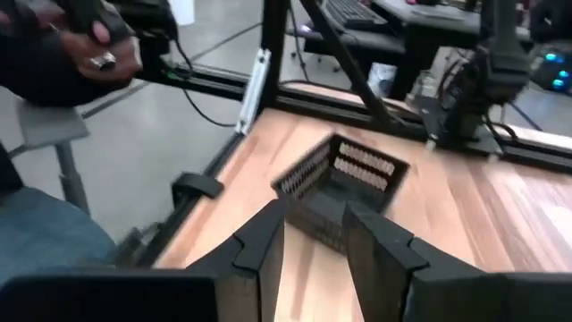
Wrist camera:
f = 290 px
Sideways, where's the black basket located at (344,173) compared to the fingertips? Measure in m. Reply in plain English.
Answer:
The side offset from the fingertips to the black basket works out to 0.07 m right.
What's the depth to the black basket? Measure in m. Reply in plain English.
Answer:
The black basket lies at roughly 0.41 m from the camera.
